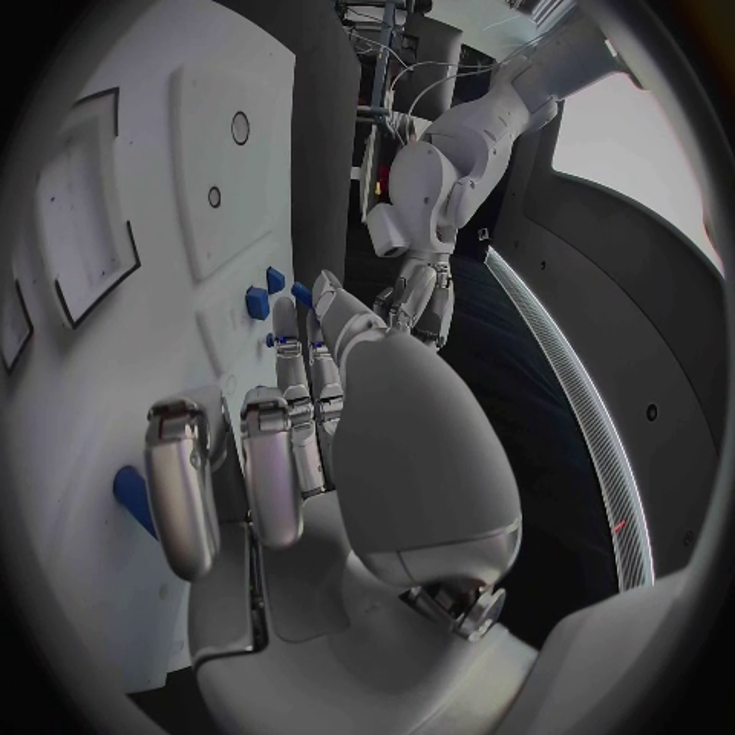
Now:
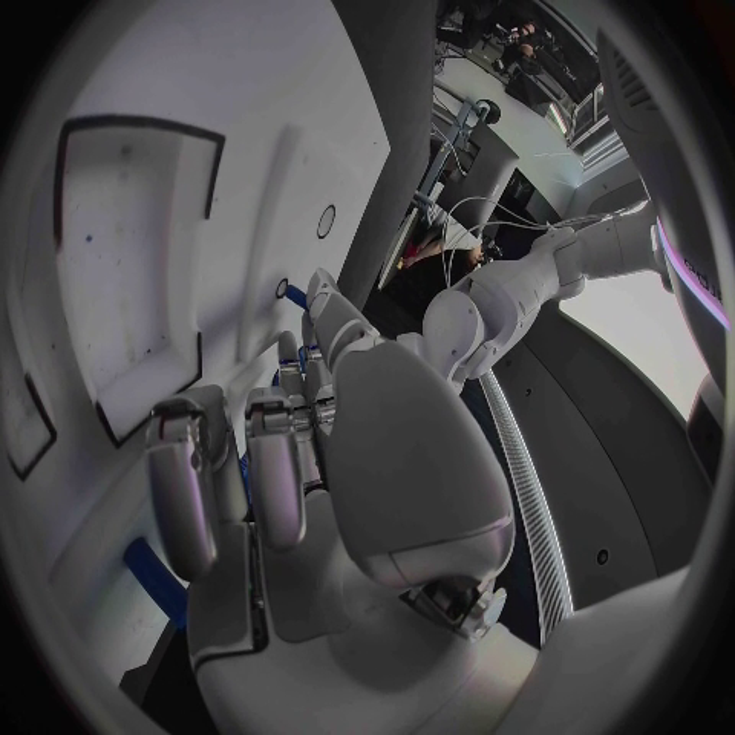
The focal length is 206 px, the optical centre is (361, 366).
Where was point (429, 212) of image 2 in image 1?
[388, 121]
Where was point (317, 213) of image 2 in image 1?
[227, 123]
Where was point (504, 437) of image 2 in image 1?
[528, 317]
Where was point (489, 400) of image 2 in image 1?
[503, 284]
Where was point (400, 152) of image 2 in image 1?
[311, 59]
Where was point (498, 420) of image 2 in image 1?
[517, 302]
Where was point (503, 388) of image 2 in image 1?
[514, 268]
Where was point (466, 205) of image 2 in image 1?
[425, 99]
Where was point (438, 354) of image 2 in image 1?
[411, 209]
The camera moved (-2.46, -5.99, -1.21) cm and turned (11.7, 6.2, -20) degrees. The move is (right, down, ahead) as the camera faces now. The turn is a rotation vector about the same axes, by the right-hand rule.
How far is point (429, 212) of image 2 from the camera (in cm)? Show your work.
Same point in image 1: (388, 121)
Lens distortion: too large to triangulate
Depth ≈ 103.8 cm
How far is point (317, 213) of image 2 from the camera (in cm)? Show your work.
Same point in image 1: (227, 123)
Lens distortion: too large to triangulate
Depth ≈ 11.6 cm
